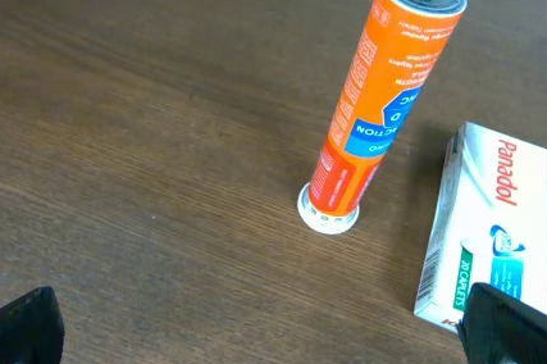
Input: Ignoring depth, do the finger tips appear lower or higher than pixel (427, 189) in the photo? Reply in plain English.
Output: The finger tips are lower in the photo.
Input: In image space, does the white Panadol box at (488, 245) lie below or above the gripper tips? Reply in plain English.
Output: In the image, the white Panadol box at (488, 245) is above the gripper tips.
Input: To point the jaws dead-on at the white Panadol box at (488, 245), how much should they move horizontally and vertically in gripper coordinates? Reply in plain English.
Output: To center the white Panadol box at (488, 245) on the tool axis, the gripper moves 110 mm to the right and 55 mm down.
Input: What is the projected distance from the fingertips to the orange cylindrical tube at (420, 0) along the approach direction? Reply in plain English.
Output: Along the gripper's pointing direction, the orange cylindrical tube at (420, 0) lies ahead of the fingertips by 68 mm.
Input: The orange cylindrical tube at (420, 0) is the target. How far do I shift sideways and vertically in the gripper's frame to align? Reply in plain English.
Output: The sideways and vertical offset from the gripper's axis to the orange cylindrical tube at (420, 0) is 49 mm to the right and 60 mm up.
